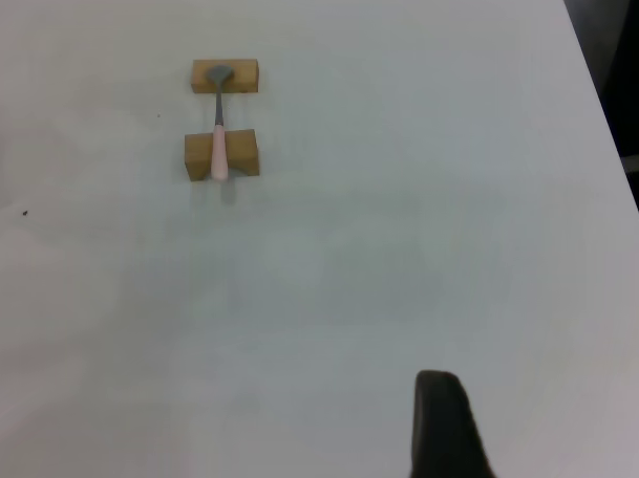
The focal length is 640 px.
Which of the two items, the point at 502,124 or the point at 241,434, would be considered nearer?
the point at 241,434

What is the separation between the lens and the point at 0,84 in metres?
0.606

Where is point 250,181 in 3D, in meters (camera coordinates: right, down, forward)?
(-0.061, -0.050, 0.559)

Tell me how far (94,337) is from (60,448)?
3.26 inches

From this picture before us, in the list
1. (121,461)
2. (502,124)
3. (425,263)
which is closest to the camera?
(121,461)

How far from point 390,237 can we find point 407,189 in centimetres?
5.1

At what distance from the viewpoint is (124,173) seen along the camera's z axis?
1.840ft

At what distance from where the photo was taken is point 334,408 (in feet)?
1.529

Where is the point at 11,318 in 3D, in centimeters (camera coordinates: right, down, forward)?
(-23.9, 6.1, 49.5)

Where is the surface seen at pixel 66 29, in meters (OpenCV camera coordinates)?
(-0.253, -0.210, 0.642)

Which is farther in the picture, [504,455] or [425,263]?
[425,263]

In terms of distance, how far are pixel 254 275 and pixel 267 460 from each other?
14.4cm

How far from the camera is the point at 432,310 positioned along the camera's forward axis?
504mm

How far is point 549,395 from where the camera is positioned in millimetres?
474

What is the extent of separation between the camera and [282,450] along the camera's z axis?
45.1 centimetres

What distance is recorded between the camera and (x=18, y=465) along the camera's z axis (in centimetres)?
44.3

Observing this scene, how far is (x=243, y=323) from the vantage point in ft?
1.627

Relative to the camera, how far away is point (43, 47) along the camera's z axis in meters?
0.630

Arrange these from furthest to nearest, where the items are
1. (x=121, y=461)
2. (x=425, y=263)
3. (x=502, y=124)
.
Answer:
(x=502, y=124), (x=425, y=263), (x=121, y=461)

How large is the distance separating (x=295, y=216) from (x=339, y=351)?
12.5 cm

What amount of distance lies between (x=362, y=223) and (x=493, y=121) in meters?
0.167

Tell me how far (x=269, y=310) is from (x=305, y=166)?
14.2 cm
